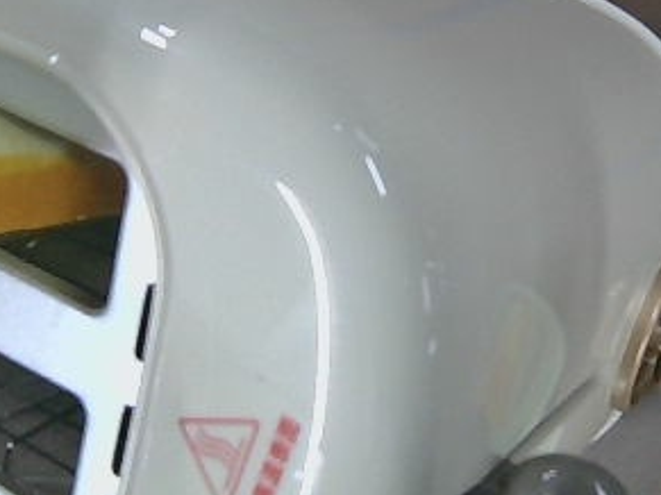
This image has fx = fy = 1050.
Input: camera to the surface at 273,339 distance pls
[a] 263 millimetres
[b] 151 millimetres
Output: b
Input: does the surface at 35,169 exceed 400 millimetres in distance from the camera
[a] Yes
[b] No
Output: b
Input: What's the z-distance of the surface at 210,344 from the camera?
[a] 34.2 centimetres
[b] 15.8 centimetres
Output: b
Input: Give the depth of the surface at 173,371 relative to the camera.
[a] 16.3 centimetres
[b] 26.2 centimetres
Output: a
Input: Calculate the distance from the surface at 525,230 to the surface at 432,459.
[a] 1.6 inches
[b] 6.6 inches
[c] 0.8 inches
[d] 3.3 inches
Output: a
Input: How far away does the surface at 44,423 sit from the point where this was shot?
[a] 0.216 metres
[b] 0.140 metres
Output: a
